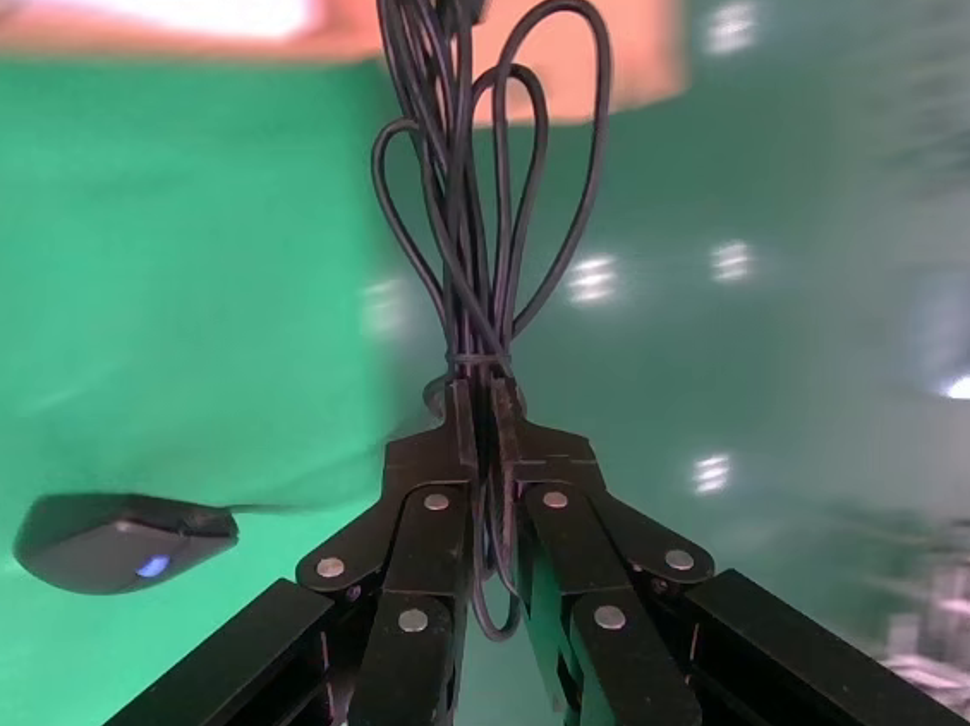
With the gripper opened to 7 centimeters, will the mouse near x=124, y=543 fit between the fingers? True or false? true
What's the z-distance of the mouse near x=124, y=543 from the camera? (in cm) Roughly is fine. 36 centimeters
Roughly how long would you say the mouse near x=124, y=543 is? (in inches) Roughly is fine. 4 inches
